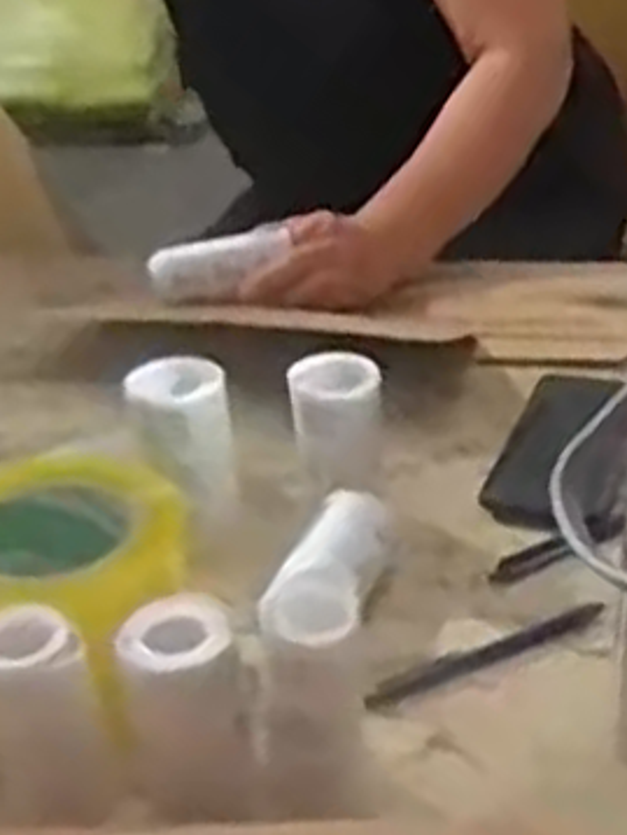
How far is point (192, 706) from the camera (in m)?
0.63
